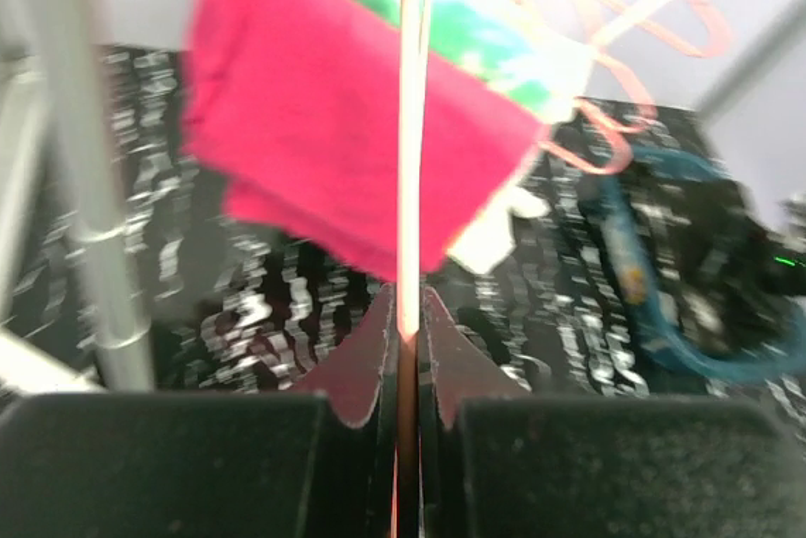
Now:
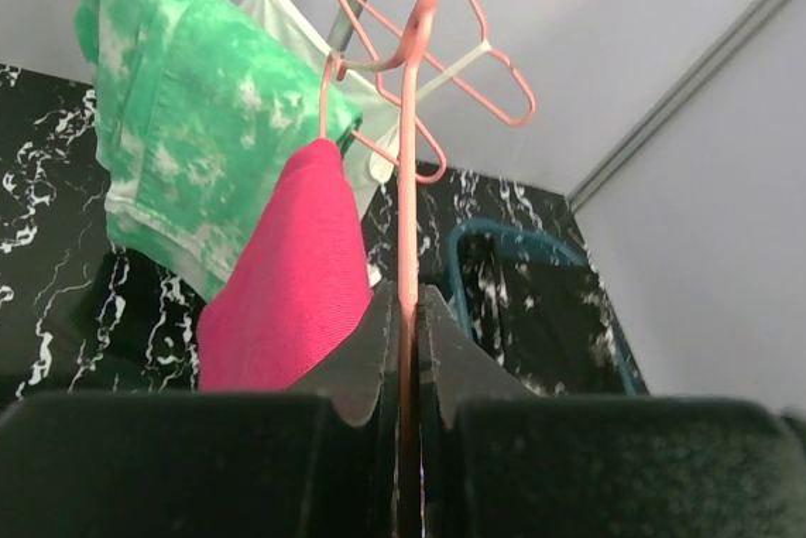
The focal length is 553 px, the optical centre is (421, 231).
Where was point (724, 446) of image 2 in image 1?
on the gripper
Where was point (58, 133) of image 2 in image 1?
hidden
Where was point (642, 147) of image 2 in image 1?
[778, 54]
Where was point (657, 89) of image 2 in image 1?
out of view
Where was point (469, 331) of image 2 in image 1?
[635, 249]
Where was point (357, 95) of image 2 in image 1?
[535, 44]
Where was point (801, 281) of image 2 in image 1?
out of view
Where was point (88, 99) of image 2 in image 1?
hidden
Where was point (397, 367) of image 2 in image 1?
on the gripper
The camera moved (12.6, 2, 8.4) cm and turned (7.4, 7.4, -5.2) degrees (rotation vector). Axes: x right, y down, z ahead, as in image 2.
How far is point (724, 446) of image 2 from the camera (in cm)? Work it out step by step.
In image 1: it moves with the camera, so can't triangulate
Estimated depth ≈ 3.2 cm
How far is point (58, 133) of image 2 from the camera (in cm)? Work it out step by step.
In image 1: hidden, so can't triangulate
Estimated depth ≈ 67.3 cm
